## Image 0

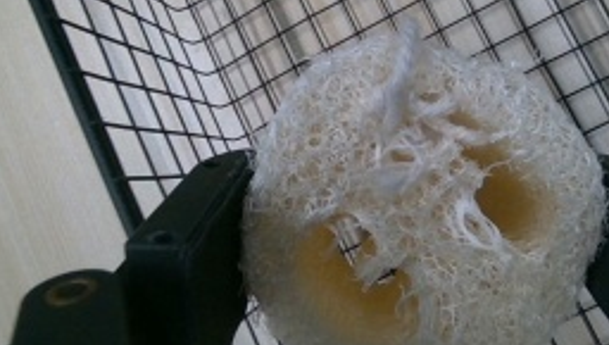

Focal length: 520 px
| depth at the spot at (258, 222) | 8 cm. |
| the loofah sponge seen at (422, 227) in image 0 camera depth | 7 cm. |
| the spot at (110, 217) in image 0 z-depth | 21 cm. |
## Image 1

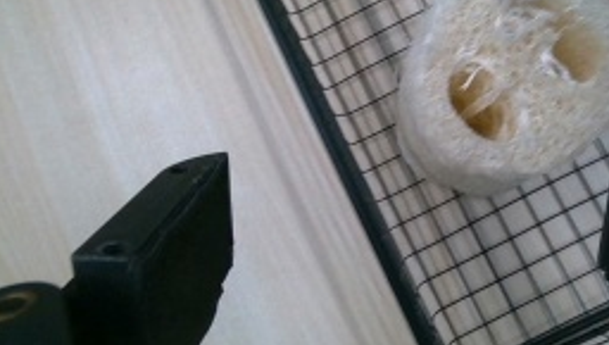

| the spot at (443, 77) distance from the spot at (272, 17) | 5 cm. |
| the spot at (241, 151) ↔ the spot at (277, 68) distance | 4 cm. |
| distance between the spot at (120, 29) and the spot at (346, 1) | 11 cm. |
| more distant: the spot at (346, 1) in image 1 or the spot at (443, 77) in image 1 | The spot at (346, 1) in image 1. |
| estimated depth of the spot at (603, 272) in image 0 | 8 cm. |
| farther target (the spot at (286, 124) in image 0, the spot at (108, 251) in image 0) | The spot at (108, 251) in image 0. |
